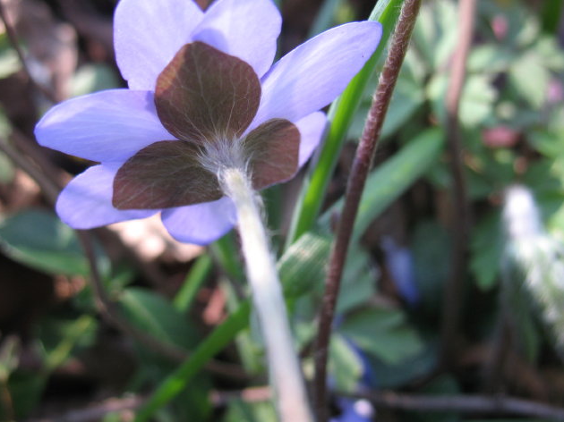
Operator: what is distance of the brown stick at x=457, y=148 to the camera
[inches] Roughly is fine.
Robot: 4 inches
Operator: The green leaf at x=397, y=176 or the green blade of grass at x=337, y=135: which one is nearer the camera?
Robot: The green blade of grass
